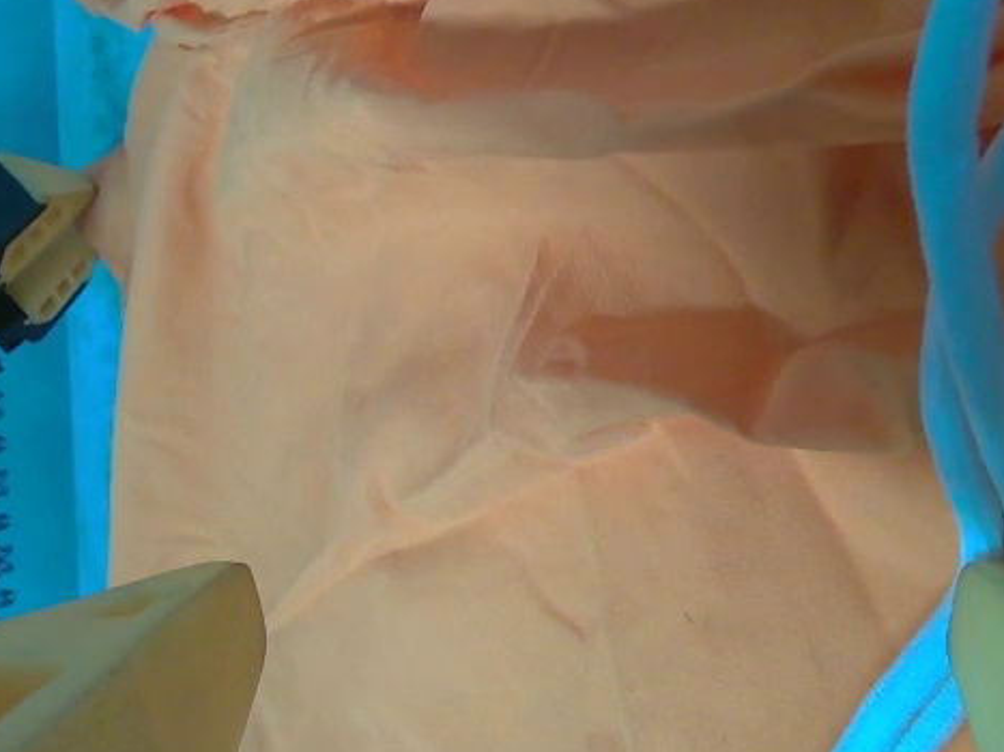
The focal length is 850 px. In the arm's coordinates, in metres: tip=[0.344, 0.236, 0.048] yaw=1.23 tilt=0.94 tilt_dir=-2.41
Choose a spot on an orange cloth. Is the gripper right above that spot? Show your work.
Orange cloth: at (506, 222)
Going straight down, the gripper lands at: (827, 527)
Gap right in the picture ≈ -0.072 m
Gap up in the picture ≈ 0.044 m
Picture right, in the arm's axes = (cos(yaw), sin(yaw)) = (cos(1.23), sin(1.23)) = (0.334, 0.942)
Picture up, in the arm's axes = (-sin(yaw), cos(yaw)) = (-0.942, 0.334)
Move = gap right × picture right + gap up × picture up = -0.072 × (0.334, 0.942) + 0.044 × (-0.942, 0.334) = (-0.065, -0.053) m
Target = tip + move = (0.344, 0.236) + (-0.065, -0.053) = (0.279, 0.183) m
Length of the move = √((-0.065)² + (-0.053)²) = 0.084 m
Lined up (within 0.02 m)? 0.084 ≥ 0.02, so no
